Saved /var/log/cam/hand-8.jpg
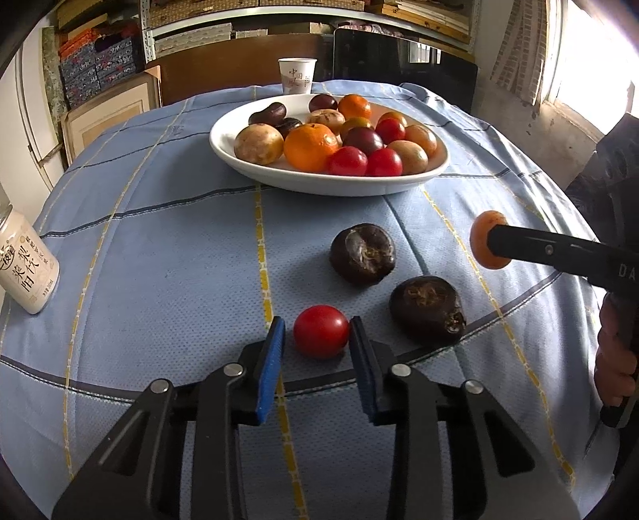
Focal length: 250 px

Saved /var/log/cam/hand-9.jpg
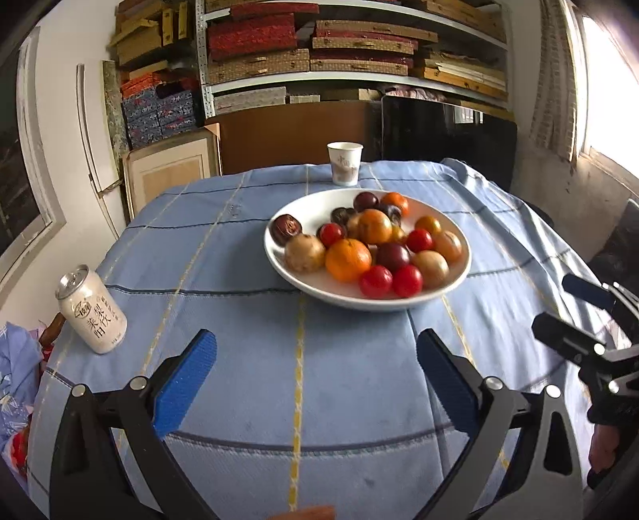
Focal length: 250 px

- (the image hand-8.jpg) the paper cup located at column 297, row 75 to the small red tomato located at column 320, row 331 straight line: 18 inches
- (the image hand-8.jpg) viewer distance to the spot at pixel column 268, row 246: 7 inches
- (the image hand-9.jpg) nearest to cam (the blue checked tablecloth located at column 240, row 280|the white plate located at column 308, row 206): the blue checked tablecloth
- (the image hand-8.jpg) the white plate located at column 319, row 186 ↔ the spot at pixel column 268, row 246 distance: 2 inches
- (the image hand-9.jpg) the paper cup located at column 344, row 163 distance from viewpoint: 18 inches
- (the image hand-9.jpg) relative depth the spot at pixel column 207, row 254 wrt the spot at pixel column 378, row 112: -31 inches
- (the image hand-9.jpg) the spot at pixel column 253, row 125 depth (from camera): 44 inches
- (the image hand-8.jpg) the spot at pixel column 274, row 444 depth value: 4 inches
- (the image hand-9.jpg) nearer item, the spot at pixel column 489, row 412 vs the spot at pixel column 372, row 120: the spot at pixel column 489, row 412
